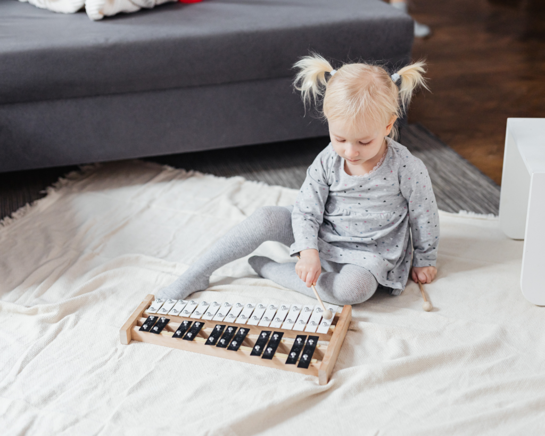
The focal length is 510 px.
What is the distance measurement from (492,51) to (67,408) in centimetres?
255

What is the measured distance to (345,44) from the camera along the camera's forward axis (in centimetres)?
150

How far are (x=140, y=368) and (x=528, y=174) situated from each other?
35.3 inches

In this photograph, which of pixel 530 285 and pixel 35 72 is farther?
pixel 35 72

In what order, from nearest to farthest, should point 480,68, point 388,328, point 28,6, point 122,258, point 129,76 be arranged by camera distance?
1. point 388,328
2. point 122,258
3. point 129,76
4. point 28,6
5. point 480,68

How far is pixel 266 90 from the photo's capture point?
152cm

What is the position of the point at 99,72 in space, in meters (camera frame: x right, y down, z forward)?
(-0.47, -0.39, 1.38)

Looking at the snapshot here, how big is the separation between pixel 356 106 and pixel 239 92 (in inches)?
28.2

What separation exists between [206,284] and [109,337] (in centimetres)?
22

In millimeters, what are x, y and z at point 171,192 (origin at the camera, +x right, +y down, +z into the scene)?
(-297, -75, 1501)

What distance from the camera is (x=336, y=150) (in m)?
0.91

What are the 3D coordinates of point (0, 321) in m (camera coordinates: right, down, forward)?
(-0.53, 0.20, 1.00)

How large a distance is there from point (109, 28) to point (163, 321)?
35.9 inches

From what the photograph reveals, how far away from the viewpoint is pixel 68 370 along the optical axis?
89 centimetres

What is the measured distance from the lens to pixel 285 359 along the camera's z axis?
0.86m

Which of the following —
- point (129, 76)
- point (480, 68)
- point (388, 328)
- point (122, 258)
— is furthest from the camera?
point (480, 68)

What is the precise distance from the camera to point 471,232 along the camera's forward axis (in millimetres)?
1237

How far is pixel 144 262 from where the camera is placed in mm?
1179

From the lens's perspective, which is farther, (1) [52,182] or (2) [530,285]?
(1) [52,182]

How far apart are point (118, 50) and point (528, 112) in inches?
58.2

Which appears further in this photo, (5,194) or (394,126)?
(5,194)

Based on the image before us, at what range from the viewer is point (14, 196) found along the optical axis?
1507 millimetres

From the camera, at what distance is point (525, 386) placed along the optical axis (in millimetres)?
803
